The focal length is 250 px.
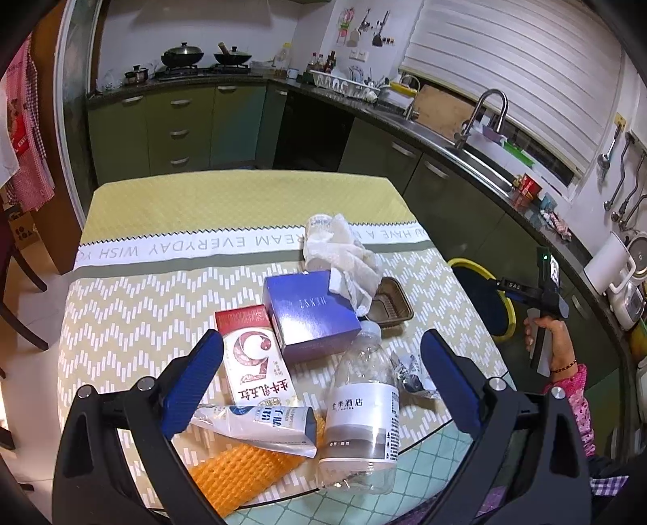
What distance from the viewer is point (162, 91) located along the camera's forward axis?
1001mm

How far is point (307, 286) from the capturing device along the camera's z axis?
245 mm

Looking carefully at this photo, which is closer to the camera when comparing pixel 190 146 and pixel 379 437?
pixel 379 437

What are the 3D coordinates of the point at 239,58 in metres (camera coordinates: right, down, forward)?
(-0.611, -1.549, 1.311)

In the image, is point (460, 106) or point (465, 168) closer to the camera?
point (465, 168)

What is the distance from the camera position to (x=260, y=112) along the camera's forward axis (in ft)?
5.145

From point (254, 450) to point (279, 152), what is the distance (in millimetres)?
1760

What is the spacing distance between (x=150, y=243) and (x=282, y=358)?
9.86 inches

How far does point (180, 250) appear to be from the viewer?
30.0 centimetres

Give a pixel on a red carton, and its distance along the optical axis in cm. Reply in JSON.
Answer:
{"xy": [252, 355], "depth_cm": 20.2}

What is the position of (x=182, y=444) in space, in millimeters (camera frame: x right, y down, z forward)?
(-124, 160, 152)

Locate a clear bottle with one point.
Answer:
[364, 408]

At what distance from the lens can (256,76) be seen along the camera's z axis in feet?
4.483

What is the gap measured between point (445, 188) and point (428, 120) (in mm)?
686

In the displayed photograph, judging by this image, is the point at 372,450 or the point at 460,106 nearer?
the point at 372,450

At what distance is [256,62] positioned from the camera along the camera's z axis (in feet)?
5.308

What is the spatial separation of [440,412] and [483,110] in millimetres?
1637

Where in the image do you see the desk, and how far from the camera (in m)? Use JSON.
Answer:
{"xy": [134, 307], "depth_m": 0.226}

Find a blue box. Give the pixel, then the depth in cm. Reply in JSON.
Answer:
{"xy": [309, 308], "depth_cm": 23.0}

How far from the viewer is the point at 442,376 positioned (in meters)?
0.085

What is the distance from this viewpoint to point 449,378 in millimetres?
79
